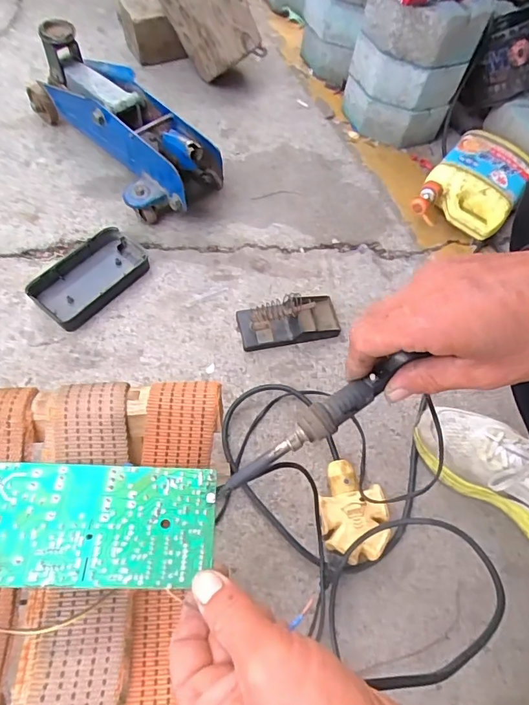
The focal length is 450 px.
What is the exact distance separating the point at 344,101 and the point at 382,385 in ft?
2.70

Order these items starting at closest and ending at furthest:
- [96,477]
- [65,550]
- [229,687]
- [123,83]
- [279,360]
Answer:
[229,687] → [65,550] → [96,477] → [279,360] → [123,83]

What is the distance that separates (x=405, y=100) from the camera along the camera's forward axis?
798mm

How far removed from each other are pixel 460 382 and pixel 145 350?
483 millimetres

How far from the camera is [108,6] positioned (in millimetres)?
960

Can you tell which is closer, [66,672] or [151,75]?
[66,672]

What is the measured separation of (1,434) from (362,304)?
538mm

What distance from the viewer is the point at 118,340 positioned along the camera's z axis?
64.9cm

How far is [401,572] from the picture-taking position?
0.54 metres

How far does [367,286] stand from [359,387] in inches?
18.52

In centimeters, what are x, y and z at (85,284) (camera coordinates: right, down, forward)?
(-27.1, -10.4, 68.5)

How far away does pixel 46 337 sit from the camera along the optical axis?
2.110 feet

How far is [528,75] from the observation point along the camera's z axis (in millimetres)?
818

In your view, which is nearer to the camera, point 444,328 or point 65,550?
point 444,328

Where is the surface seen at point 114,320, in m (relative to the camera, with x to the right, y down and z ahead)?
(-0.221, -0.047, 0.662)

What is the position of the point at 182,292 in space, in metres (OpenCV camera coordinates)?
(-0.126, -0.092, 0.690)

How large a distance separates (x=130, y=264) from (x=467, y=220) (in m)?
0.55

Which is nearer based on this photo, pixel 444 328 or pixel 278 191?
pixel 444 328

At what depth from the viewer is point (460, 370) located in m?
0.25

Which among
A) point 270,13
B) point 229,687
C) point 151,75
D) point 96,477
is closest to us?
point 229,687

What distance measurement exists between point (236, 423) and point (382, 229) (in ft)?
1.42

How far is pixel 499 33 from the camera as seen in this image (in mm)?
814

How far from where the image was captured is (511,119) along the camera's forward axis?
34.11 inches
